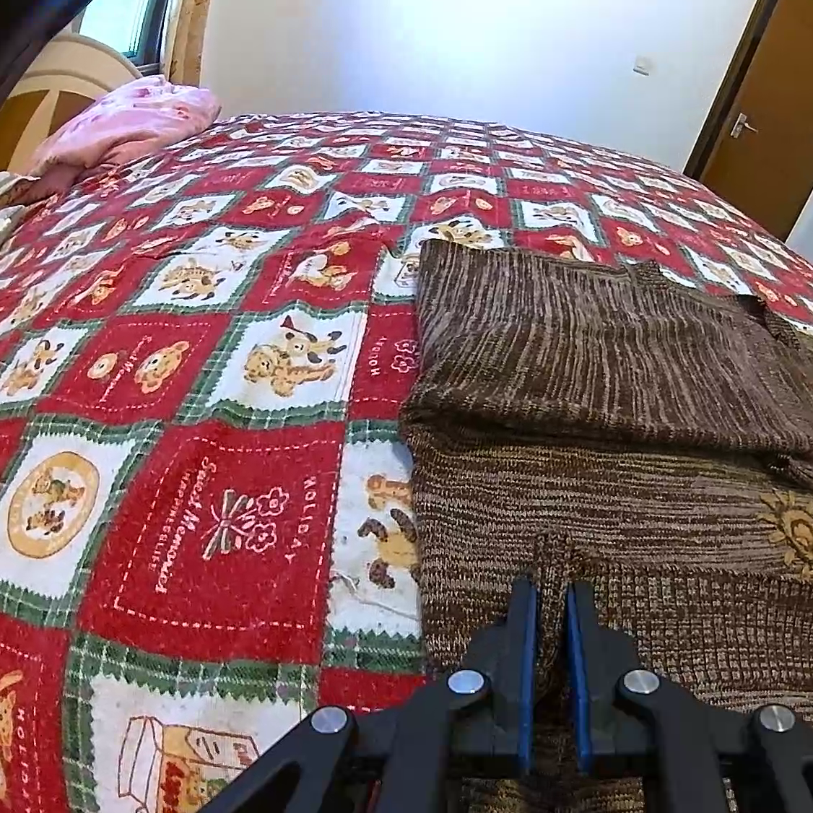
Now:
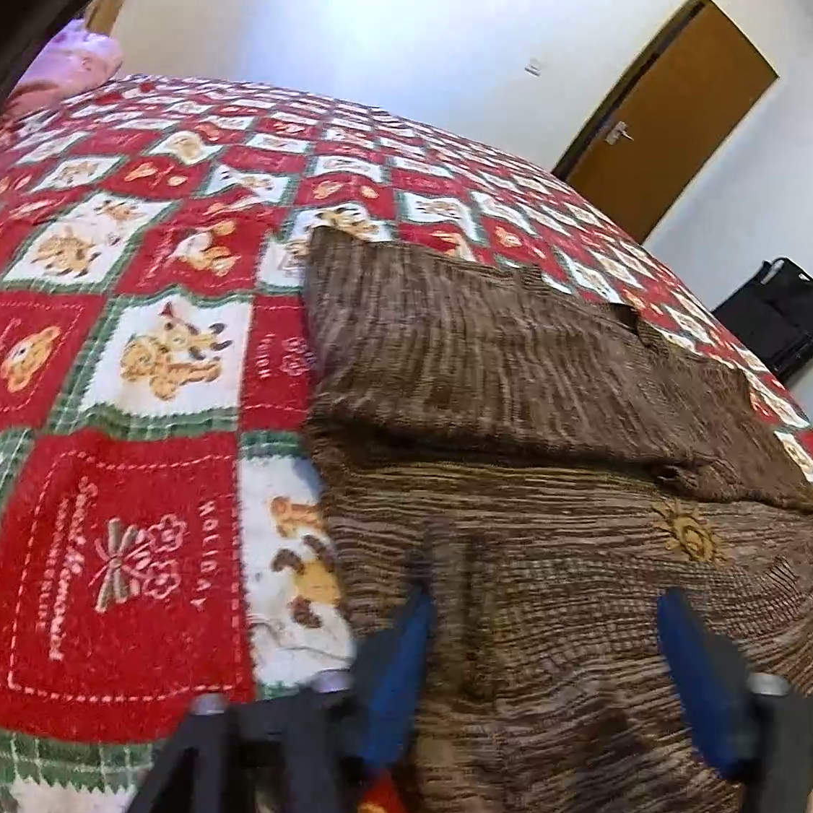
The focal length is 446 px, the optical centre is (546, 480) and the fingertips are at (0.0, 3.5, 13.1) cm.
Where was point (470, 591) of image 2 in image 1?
[542, 566]
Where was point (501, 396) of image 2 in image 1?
[602, 385]
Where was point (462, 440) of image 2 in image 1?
[550, 424]
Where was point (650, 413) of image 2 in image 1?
[766, 402]
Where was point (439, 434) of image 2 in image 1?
[526, 419]
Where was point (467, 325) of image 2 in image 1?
[571, 319]
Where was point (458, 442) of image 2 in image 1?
[547, 427]
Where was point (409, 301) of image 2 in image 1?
[514, 300]
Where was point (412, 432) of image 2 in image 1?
[500, 417]
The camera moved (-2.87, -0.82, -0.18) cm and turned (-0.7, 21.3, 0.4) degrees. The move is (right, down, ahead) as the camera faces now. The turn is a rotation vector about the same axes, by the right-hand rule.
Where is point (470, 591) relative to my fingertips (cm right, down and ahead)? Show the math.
Same point in image 1: (542, 566)
Lens distortion: small
Without the rotation = (542, 566) rotated by (0.7, -21.3, -0.4) degrees = (368, 567)
Shift in x = 368 − 470 = -102 px
Pixels from centre = 368 − 546 = -178 px
Depth = (focal length × move right − pixels from centre × move ahead) ÷ shift = (446 × (-2.87) − (-178) × (-0.18)) ÷ (-102) = (-1280.02 − 32.04) ÷ (-102) = -1312.06 ÷ (-102) = 12.9 cm
Right of the camera ≈ -2.3 cm
Down from the camera ≈ 3.3 cm
From the fingertips = (right, down, depth) − fingertips = (-2.3, 3.3, 12.9) − (0.0, 3.5, 13.1) = (-2.3, -0.2, -0.2) cm
Is that point where the fingertips would close? maybe
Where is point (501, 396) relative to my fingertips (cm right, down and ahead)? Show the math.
Same point in image 1: (602, 385)
Lens distortion: small
Without the rotation = (602, 385) rotated by (0.7, -21.3, -0.4) degrees = (433, 377)
Shift in x = 433 − 501 = -68 px
Pixels from centre = 433 − 546 = -113 px
Depth = (focal length × move right − pixels from centre × move ahead) ÷ shift = (446 × (-2.87) − (-113) × (-0.18)) ÷ (-68) = (-1280.02 − 20.34) ÷ (-68) = -1300.36 ÷ (-68) = 19.1 cm
Right of the camera = (x − centre x) × depth ÷ focal length = (501 − 546) × 19.1 ÷ 446 = -1.9 cm
Down from the camera = (y − centre y) × depth ÷ focal length = (396 − 480) × 19.1 ÷ 446 = -3.6 cm
From the fingertips = (right, down, depth) − fingertips = (-1.9, -3.6, 19.1) − (0.0, 3.5, 13.1) = (-1.9, -7.1, 6.0) cm
Is that point where the fingertips would close? no
